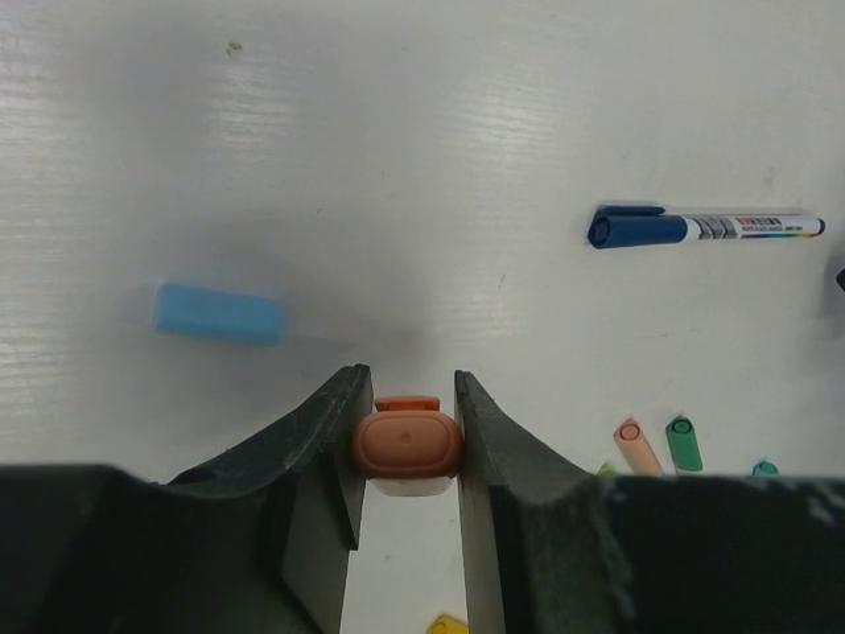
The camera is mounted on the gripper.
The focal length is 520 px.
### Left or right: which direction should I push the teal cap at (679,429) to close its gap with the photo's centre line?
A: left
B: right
A

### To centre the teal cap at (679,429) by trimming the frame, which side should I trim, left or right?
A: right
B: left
B

